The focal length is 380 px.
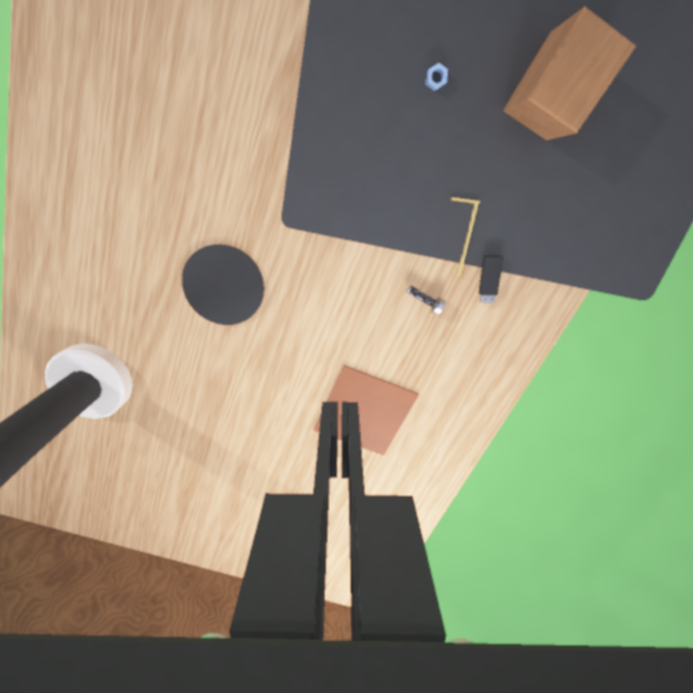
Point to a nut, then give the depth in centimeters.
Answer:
(442, 73), 33.4 centimeters

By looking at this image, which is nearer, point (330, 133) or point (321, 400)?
point (330, 133)

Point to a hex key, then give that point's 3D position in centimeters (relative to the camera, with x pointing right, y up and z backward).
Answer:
[470,228], at (12.3, 11.8, -38.6)

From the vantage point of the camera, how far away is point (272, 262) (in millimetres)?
400

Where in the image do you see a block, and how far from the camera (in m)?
(568, 76), 0.297 m

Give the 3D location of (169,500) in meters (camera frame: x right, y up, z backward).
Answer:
(-0.249, -0.215, -0.523)

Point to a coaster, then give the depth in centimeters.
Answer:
(222, 284), 40.4 centimeters

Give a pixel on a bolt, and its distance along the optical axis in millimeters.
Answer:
(427, 299), 403 millimeters

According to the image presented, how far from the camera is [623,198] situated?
0.38m

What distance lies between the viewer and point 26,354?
436 mm

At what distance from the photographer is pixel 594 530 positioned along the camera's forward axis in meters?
1.70

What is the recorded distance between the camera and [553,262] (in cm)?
40.4

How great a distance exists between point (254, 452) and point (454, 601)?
188.8 cm

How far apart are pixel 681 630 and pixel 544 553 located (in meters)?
0.96

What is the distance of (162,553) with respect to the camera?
1.848 feet

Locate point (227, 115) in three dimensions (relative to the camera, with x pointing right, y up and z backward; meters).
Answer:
(-0.110, 0.211, -0.348)

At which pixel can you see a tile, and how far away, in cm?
(375,406), 46.5 cm

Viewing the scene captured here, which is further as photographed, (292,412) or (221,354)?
(292,412)

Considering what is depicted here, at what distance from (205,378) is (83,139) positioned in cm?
26.5

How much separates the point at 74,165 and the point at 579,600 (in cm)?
249.3

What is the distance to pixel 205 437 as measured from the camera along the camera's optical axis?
0.48m

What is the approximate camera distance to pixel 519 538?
1.71m

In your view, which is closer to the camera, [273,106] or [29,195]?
[273,106]
